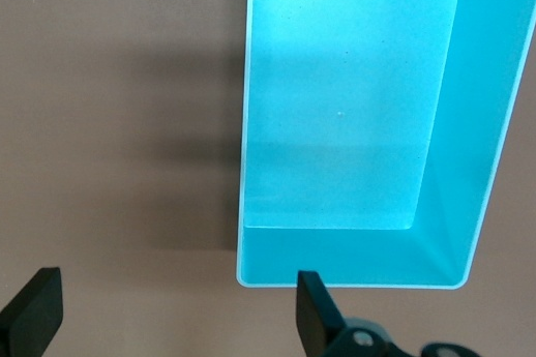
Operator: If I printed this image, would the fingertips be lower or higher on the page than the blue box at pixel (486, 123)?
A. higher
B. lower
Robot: B.
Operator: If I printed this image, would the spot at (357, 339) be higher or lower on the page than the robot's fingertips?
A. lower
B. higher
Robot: A.
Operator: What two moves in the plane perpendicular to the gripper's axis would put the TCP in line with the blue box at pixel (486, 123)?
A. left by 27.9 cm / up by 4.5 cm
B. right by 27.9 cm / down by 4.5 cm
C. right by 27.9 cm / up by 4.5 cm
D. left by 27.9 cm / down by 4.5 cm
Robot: C.
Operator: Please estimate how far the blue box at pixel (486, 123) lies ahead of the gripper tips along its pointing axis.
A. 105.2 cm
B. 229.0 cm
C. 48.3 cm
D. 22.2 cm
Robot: D.
